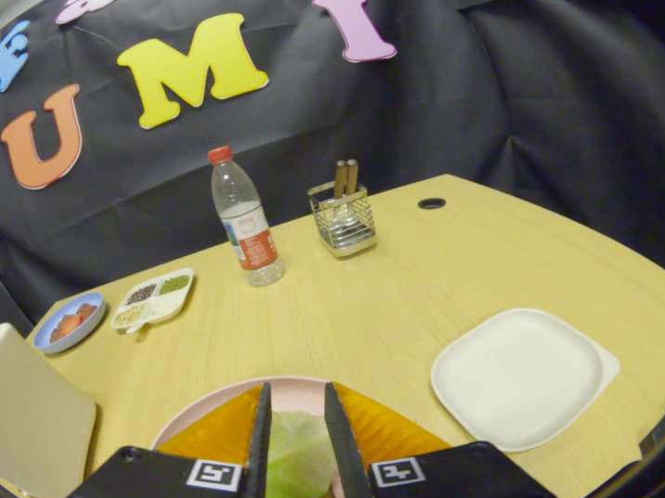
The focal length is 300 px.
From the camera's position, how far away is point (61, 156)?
1.706 ft

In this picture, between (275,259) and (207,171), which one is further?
(207,171)

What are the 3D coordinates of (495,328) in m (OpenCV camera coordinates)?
(0.159, 0.086, 0.248)

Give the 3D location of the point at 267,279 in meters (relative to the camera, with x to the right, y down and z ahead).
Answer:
(-0.099, 0.054, 0.451)

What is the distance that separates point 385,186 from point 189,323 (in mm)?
676

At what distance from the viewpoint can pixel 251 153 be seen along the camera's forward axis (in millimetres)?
713

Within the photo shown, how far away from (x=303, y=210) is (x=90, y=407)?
72.0 cm

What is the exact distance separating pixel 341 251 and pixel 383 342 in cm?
21.2

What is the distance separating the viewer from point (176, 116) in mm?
616

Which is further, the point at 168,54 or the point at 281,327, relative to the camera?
the point at 168,54

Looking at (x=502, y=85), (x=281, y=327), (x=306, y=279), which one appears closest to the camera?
(x=281, y=327)

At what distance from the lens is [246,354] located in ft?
1.023

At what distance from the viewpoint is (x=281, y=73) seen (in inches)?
25.49

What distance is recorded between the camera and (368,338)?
295 millimetres

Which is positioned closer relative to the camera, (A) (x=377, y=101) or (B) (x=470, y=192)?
(B) (x=470, y=192)

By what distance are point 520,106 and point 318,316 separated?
941mm

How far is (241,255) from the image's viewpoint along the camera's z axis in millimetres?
428

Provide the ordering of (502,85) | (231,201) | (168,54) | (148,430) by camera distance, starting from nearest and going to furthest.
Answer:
(148,430), (231,201), (168,54), (502,85)

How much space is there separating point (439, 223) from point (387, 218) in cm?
11.9

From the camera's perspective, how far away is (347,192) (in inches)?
16.17

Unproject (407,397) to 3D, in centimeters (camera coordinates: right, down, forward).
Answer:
(6.5, 13.9, 21.3)

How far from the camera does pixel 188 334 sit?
37.2cm

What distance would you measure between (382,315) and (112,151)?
2.547ft
